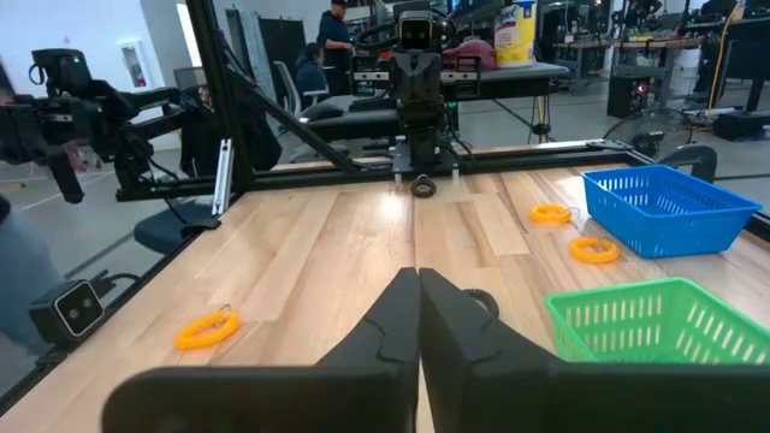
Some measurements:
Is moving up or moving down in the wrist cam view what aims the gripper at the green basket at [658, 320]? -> down
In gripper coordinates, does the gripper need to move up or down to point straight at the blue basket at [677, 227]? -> down
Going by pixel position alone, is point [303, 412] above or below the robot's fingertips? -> below
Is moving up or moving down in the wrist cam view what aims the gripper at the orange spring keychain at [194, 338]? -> down
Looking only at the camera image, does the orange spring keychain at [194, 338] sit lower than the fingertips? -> yes
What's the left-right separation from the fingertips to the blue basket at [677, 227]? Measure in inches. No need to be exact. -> right: 11 inches
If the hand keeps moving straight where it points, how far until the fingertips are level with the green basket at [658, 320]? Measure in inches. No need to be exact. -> around 6 inches
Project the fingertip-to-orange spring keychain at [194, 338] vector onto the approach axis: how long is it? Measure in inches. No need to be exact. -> around 8 inches
